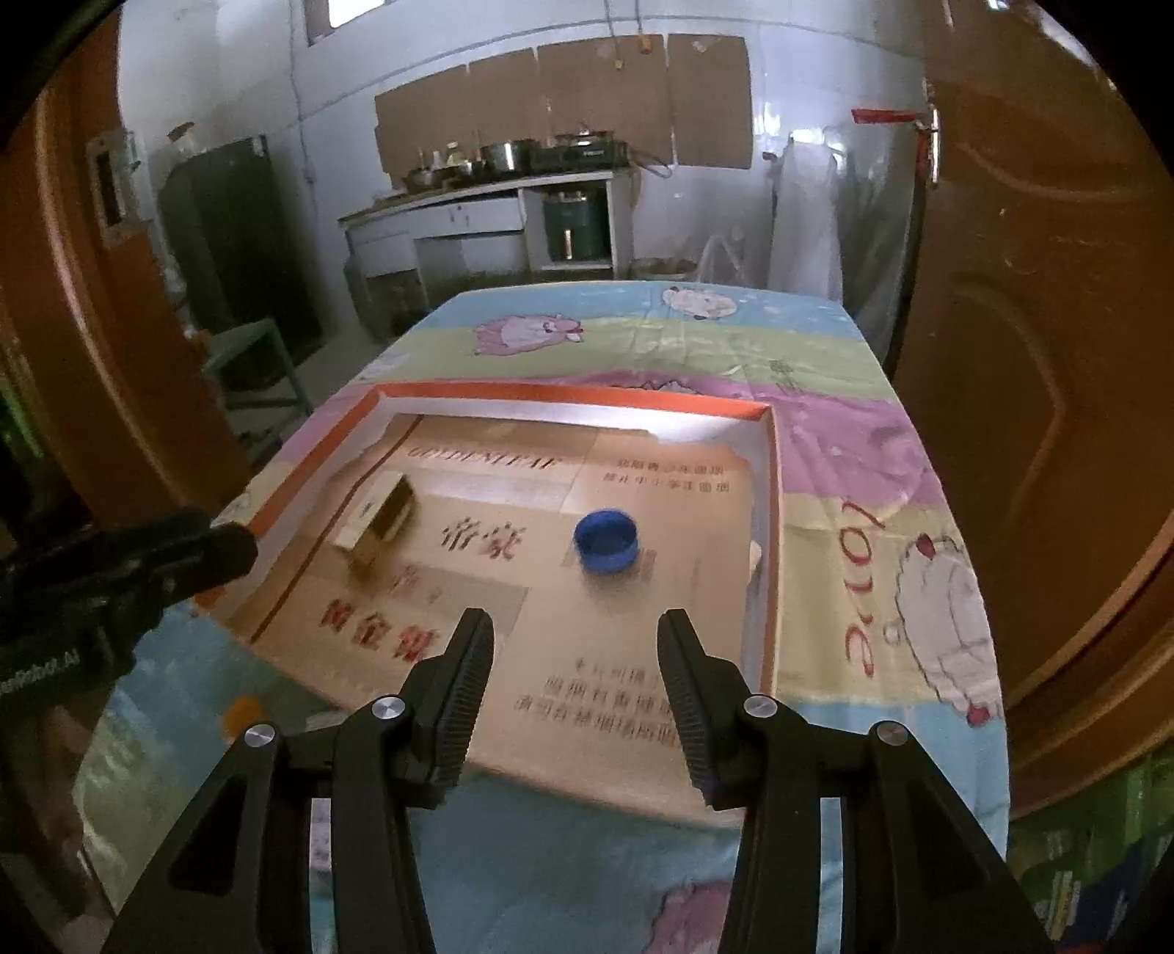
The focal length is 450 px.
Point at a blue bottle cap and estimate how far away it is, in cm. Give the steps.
Pixel: (605, 534)
Endpoints: (602, 510), (610, 573)
Apparent size = √((610 - 602)² + (573 - 510)²) = 64 px
Actual size ≈ 3.2 cm
Distance = focal length · actual size / apparent size = 450 · 3.2 / 64 = 22.5 cm
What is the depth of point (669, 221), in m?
1.670
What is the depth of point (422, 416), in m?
0.348
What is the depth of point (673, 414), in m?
0.279
